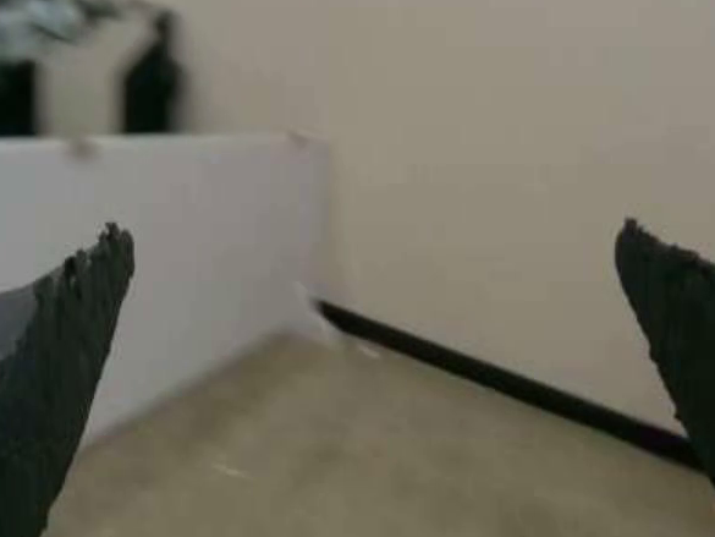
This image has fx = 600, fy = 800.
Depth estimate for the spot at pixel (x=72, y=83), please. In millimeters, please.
2110 millimeters.
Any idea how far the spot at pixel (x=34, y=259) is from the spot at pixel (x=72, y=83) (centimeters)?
145.0 centimeters.
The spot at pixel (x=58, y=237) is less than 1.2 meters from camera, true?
Yes.
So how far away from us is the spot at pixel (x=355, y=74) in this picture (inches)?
64.4 inches.
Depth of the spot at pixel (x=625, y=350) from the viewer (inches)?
56.6 inches.
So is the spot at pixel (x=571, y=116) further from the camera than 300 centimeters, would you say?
No.
